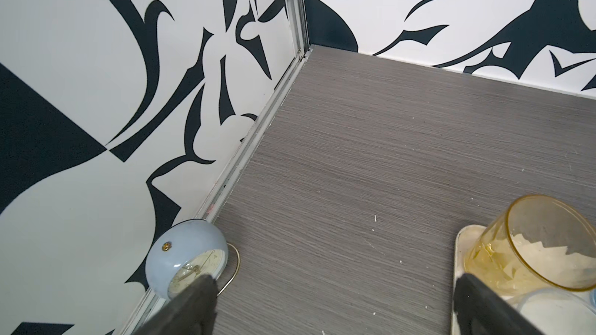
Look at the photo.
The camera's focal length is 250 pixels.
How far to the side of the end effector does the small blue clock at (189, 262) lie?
That's 160 millimeters left.
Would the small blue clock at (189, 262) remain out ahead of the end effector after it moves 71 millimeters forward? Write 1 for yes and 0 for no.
1
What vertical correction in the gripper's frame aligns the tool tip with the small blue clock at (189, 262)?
Move 147 millimeters down.
